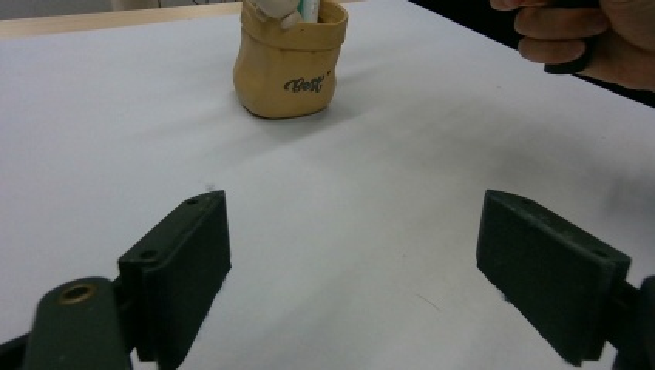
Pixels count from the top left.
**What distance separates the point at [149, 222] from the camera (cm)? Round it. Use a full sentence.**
In this image, the depth of the point at [149, 222] is roughly 18cm.

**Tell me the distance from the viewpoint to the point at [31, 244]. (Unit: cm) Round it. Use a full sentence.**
In camera coordinates, the point at [31, 244] has a depth of 16cm.

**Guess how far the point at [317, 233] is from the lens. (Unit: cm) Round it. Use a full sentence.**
The z-distance from the camera to the point at [317, 233] is 20cm.

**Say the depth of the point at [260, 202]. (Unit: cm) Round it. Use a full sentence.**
The distance from the camera to the point at [260, 202] is 21cm.

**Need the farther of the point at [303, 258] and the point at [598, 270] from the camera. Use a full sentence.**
Between the point at [303, 258] and the point at [598, 270], the greater distance from the camera belongs to the point at [303, 258].

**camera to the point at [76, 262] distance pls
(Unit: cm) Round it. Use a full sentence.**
From the lens, the point at [76, 262] is about 16cm away.

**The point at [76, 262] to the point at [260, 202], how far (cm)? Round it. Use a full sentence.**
The real-world distance between the point at [76, 262] and the point at [260, 202] is approximately 10cm.

